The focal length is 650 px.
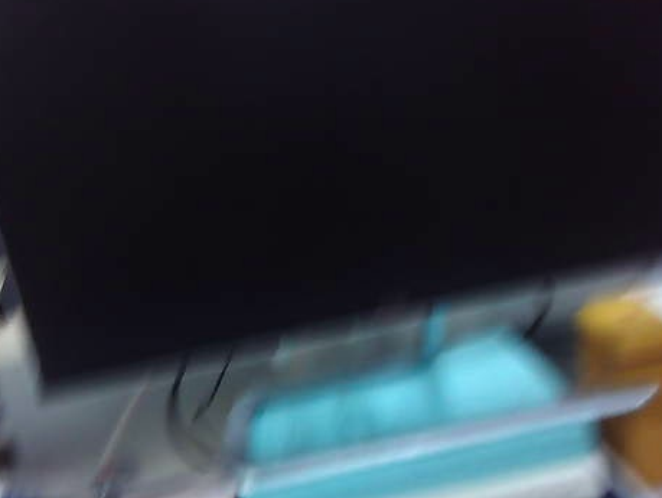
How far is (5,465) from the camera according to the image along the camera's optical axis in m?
0.721

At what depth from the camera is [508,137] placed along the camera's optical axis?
479mm

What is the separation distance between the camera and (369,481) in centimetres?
46.7

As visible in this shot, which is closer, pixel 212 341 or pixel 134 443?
pixel 212 341

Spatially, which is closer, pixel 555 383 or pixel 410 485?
pixel 410 485

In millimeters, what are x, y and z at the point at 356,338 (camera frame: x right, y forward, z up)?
(25, 641, -88)

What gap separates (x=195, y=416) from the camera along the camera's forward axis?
680 millimetres

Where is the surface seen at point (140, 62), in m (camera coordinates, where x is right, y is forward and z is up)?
(-0.127, 0.438, 0.124)

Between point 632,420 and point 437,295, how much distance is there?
0.619ft

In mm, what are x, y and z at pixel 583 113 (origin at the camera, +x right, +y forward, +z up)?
(179, 482, 96)

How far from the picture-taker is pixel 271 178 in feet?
1.526

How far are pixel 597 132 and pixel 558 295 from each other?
0.673ft

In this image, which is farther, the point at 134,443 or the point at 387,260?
the point at 134,443

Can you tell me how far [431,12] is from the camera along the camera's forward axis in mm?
450

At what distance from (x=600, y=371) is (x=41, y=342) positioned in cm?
44.3

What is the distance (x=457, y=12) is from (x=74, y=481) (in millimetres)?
586

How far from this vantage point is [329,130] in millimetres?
462

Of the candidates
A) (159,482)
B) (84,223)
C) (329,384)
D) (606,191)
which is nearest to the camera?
(84,223)

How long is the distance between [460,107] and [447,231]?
0.088 meters

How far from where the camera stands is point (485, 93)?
0.468 meters

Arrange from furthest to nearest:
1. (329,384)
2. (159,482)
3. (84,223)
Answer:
(159,482) > (329,384) > (84,223)

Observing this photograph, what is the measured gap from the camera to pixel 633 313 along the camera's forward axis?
1.820 feet

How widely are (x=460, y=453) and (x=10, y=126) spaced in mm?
388
